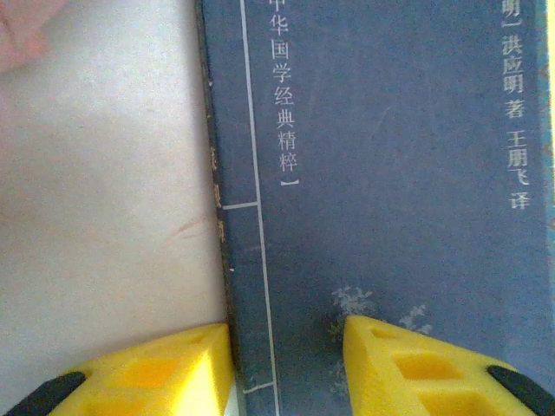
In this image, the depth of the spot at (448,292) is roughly 4.0 inches.
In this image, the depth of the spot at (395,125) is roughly 3.6 inches.
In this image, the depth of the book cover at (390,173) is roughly 3.6 inches.
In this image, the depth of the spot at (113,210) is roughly 3.0 inches.
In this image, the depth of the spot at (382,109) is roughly 3.6 inches.
